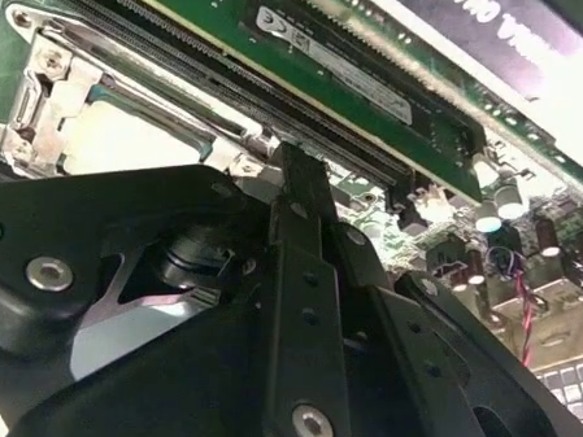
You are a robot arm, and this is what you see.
Need depth of the surface at 217,380 from the camera. Report lengths in inches.
Answer: About 2.8 inches.
Between the surface at 477,174 and the surface at 91,186, which is at greater depth?
Answer: The surface at 477,174.
I'd like the distance from the camera to the surface at 147,152. Report lengths in inches.
Answer: About 6.8 inches.
What's the z-distance of the surface at 196,419 from the camera? Report lengths in inches.
Answer: About 2.6 inches.
